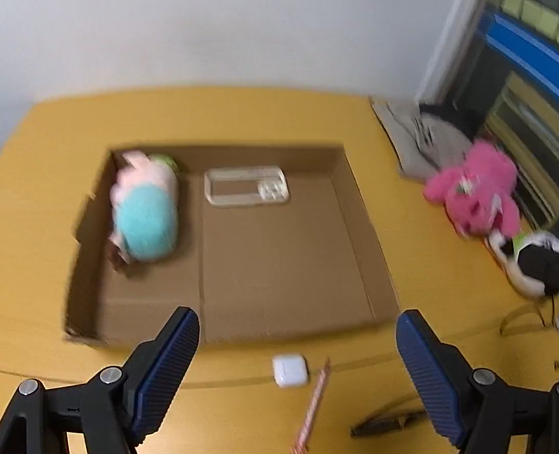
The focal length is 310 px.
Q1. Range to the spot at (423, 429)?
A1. 35.5 cm

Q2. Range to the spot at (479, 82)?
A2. 81.8 cm

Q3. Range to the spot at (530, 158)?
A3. 67.7 cm

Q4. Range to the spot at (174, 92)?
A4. 80.6 cm

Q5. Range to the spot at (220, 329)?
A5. 42.3 cm

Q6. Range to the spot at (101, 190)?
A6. 46.6 cm

